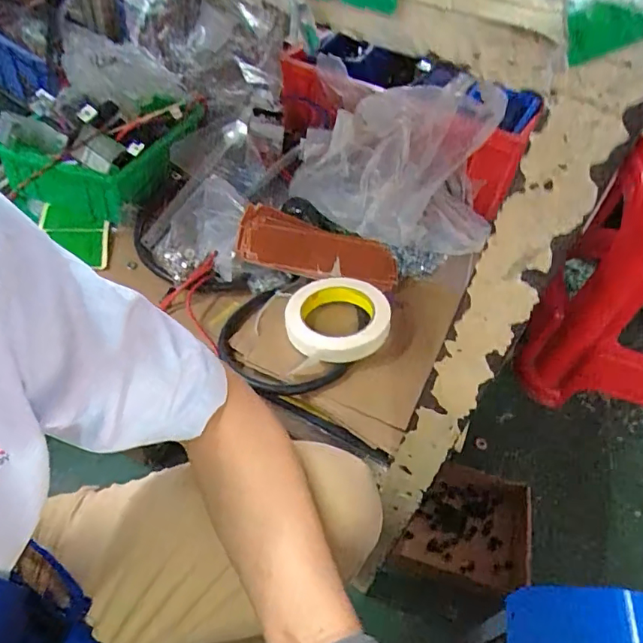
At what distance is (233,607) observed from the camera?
40.8 cm

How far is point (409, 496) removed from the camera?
49.5 centimetres

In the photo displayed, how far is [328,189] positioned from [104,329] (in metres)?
0.46

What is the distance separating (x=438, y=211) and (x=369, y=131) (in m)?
0.14

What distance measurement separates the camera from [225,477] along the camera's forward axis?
34.0cm

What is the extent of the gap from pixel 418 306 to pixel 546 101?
1.400ft

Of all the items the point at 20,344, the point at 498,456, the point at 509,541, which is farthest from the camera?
the point at 498,456

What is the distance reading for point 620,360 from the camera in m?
0.89

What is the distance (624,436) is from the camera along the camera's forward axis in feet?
3.14

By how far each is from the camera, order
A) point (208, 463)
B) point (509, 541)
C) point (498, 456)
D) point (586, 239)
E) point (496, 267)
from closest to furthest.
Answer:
point (496, 267), point (208, 463), point (509, 541), point (498, 456), point (586, 239)

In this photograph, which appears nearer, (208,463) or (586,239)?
(208,463)

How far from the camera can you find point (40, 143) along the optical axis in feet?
2.12

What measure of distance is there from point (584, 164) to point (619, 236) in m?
0.70

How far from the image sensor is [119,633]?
15.85 inches

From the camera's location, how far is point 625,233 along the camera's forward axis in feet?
2.67

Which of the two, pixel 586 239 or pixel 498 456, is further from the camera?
pixel 586 239

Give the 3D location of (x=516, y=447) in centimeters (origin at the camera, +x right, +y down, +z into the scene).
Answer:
(36.3, 23.4, 95.7)

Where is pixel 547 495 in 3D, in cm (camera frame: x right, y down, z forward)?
(41.0, 31.6, 93.3)

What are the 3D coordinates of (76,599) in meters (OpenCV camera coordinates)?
(-0.192, 0.218, 0.404)

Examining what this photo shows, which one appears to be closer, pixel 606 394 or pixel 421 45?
pixel 421 45

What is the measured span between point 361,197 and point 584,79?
0.44 meters

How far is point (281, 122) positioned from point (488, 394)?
2.005 feet

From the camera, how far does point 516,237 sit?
269 mm
